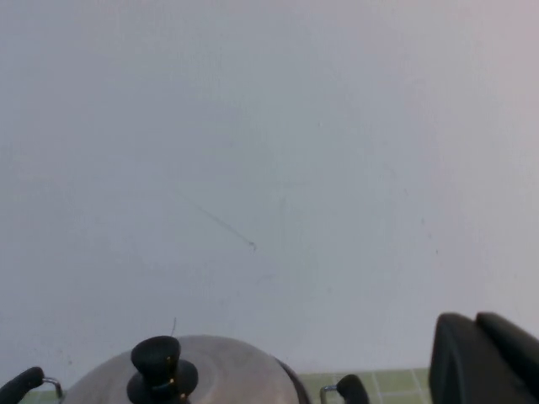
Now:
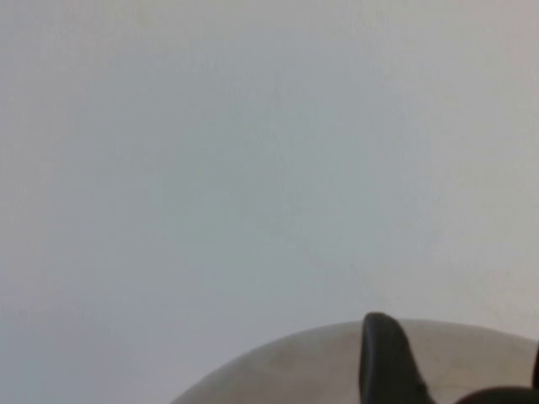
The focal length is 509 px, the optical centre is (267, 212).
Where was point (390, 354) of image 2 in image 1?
on the gripper
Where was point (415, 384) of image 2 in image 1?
on the gripper
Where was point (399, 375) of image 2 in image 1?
on the gripper
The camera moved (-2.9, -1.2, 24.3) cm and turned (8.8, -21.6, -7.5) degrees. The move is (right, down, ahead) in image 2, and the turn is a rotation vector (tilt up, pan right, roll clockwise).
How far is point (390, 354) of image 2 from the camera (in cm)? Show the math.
Match in image 1: it moves with the camera, so can't triangulate
Depth by eye ≈ 9.6 cm
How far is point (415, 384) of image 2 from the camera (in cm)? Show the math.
Match in image 1: it moves with the camera, so can't triangulate
Depth by eye ≈ 8.8 cm
